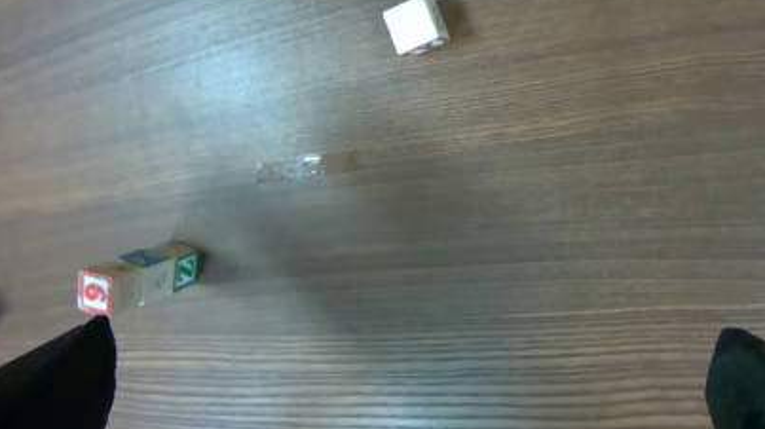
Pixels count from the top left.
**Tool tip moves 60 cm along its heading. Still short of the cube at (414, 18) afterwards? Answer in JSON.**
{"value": false}

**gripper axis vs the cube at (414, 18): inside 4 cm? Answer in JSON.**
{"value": true}

